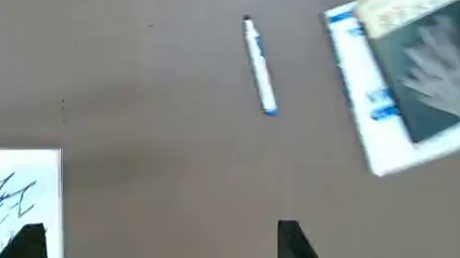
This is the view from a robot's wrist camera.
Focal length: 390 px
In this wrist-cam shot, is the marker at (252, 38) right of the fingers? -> Yes.
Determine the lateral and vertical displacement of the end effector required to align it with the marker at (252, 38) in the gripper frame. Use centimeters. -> Right by 9.4 cm and up by 7.5 cm.
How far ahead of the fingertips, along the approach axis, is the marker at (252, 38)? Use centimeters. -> 38.2 cm.
